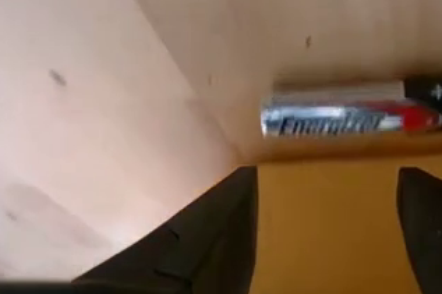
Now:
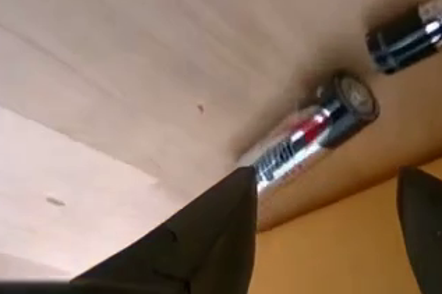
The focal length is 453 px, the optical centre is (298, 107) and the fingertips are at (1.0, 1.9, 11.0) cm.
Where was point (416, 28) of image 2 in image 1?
out of view
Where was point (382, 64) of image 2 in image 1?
out of view
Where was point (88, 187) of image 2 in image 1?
[112, 76]
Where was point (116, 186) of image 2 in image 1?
[148, 88]
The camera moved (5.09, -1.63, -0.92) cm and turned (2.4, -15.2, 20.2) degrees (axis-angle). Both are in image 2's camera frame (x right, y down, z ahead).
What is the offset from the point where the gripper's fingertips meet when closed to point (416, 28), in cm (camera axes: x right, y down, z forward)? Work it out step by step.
Same point in image 1: out of view, so can't triangulate
Depth by eye ≈ 9.3 cm
Right of the camera = (x − centre x) × depth / focal length = (416 − 298) × 9.3 / 453 = 2.4 cm
Down from the camera = (y − centre y) × depth / focal length = (28 − 107) × 9.3 / 453 = -1.6 cm
From the fingertips = (right, down, depth) − fingertips = (2.4, -1.6, 9.3) − (1.0, 1.9, 11.0) = (1.4, -3.5, -1.7) cm
Between the fingers? no
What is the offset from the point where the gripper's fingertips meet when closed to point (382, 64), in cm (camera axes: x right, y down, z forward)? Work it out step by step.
Same point in image 1: out of view, so can't triangulate
Depth by eye ≈ 9.9 cm
Right of the camera = (x − centre x) × depth / focal length = (382 − 298) × 9.9 / 453 = 1.8 cm
Down from the camera = (y − centre y) × depth / focal length = (64 − 107) × 9.9 / 453 = -0.9 cm
From the fingertips = (right, down, depth) − fingertips = (1.8, -0.9, 9.9) − (1.0, 1.9, 11.0) = (0.8, -2.8, -1.1) cm
Between the fingers? no
